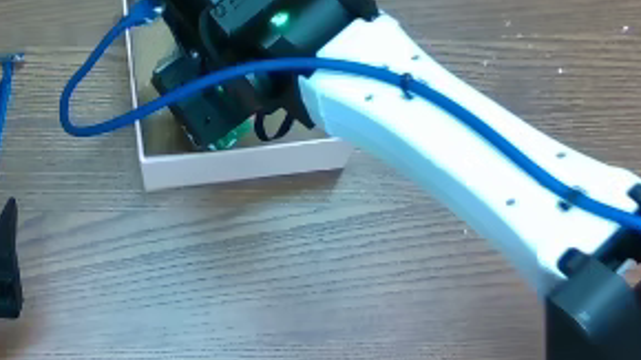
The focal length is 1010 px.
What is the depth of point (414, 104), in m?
0.517
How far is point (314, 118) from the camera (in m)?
0.581
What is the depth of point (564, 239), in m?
0.451
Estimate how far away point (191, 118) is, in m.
0.739
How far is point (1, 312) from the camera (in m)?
0.747
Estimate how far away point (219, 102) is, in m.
0.726
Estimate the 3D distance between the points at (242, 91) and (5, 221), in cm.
24.7
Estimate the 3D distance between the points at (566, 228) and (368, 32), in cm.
15.4
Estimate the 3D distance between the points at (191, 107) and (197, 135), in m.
0.022
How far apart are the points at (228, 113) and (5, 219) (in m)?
0.184
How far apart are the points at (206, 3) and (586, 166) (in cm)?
26.0
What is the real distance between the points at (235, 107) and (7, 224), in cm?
19.3
